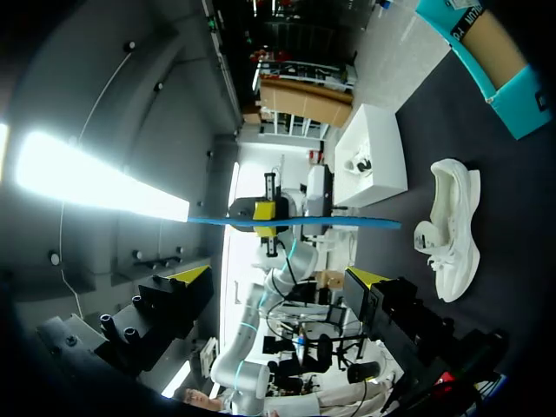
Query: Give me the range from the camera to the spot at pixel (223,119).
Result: 4.4 m
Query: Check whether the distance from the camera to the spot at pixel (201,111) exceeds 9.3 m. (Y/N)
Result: N
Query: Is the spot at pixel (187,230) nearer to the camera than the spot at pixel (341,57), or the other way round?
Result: The spot at pixel (341,57)
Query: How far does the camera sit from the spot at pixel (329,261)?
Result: 3.7 m
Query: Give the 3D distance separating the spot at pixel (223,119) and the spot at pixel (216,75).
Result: 1.5 m
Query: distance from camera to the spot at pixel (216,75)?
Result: 3.0 m
